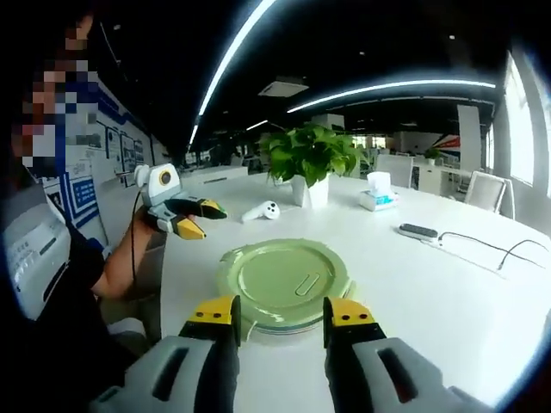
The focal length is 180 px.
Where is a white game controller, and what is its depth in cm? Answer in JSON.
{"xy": [261, 211], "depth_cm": 59.2}
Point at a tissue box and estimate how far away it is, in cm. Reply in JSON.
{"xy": [377, 194], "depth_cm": 59.6}
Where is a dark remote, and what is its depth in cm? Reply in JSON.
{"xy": [418, 231], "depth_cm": 39.2}
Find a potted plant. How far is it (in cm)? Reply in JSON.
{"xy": [312, 159], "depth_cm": 57.3}
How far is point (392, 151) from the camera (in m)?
4.740
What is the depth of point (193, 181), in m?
2.905
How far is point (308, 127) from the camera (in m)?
0.553
